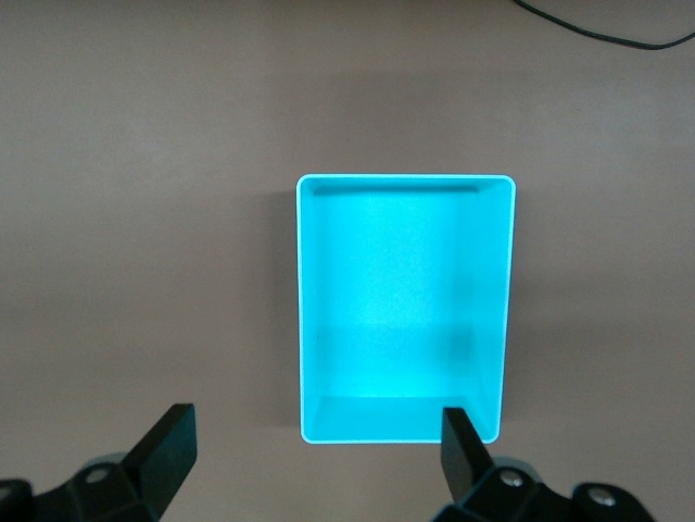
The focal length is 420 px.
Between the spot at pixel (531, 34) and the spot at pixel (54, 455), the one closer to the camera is the spot at pixel (531, 34).
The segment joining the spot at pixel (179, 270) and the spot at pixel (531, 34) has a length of 21.8 inches.
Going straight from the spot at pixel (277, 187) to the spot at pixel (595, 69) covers 17.3 inches.
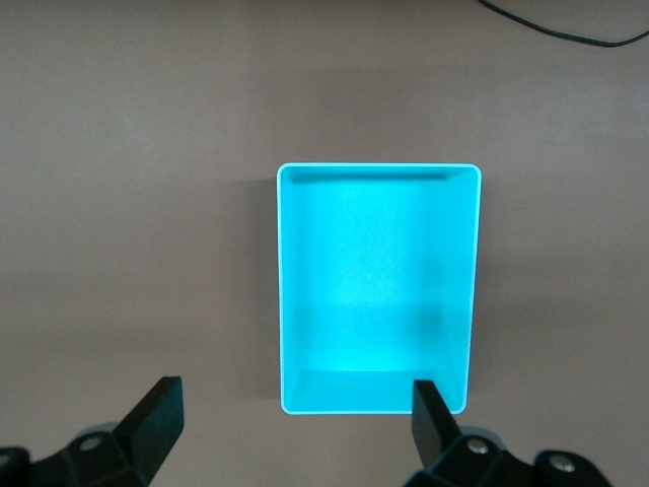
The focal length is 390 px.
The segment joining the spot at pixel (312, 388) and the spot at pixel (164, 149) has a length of 15.6 inches.
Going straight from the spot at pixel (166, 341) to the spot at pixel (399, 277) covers 14.3 inches.
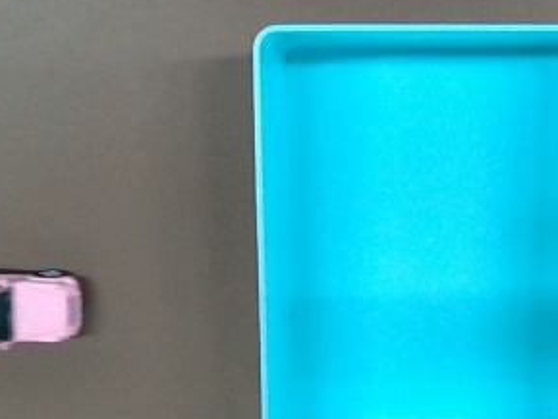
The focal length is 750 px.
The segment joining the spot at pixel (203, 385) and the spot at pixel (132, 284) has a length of 3.9 inches.
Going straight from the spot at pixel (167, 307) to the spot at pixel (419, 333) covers 7.9 inches.
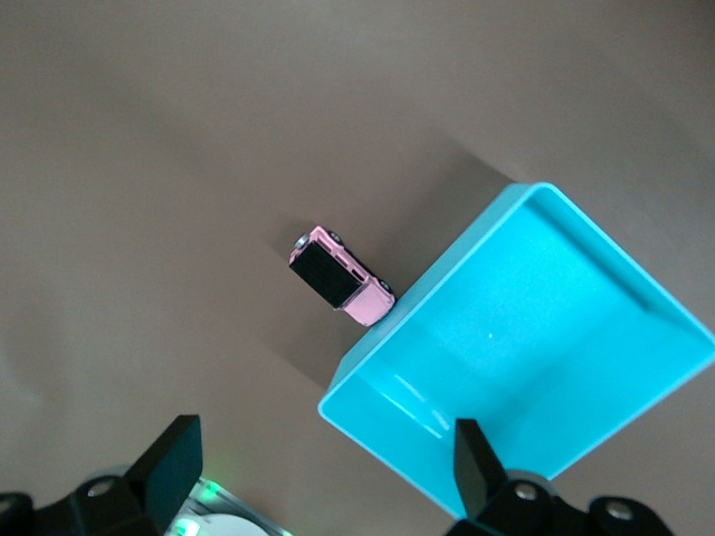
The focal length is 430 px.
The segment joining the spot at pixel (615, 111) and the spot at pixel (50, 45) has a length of 23.6 inches.
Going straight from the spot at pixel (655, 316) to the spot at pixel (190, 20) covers 23.1 inches.
